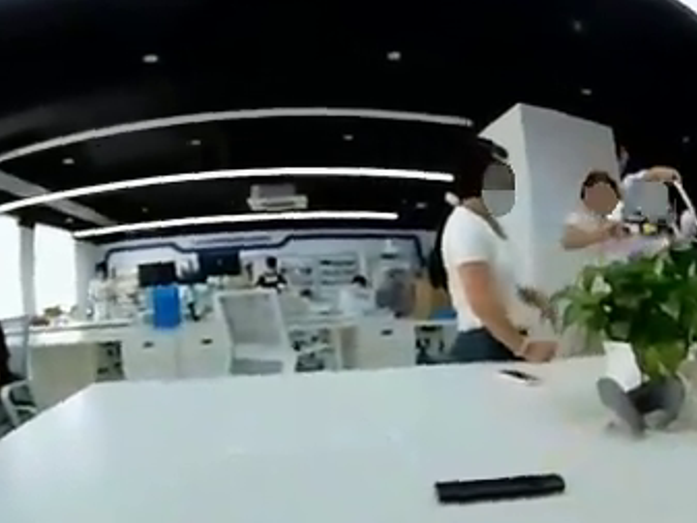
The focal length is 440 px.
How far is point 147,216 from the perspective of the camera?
5.027 m

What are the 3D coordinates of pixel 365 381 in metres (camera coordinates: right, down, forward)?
(0.041, 0.292, 1.039)

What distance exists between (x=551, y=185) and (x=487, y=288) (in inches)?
86.06

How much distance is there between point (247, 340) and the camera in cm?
223.2

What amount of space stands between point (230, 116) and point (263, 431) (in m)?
3.296

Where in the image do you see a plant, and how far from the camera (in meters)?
(654, 311), 0.621 meters

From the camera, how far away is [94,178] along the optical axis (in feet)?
14.261

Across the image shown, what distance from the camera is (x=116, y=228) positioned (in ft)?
16.278

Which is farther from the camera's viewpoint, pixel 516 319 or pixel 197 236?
pixel 197 236

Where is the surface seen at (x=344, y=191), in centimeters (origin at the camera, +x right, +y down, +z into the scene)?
(-4.8, -82.7, 507.8)

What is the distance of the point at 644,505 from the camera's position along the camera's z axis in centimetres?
33.2

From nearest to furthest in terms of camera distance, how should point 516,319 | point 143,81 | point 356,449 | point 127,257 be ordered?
1. point 356,449
2. point 516,319
3. point 143,81
4. point 127,257

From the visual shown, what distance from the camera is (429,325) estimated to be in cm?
280.6

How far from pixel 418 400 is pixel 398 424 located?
0.529 feet

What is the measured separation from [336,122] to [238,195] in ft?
5.506

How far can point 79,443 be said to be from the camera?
57.0 cm

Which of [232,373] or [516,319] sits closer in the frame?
[516,319]

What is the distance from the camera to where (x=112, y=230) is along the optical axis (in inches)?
195.30

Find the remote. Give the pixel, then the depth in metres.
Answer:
(501, 488), 0.403 metres
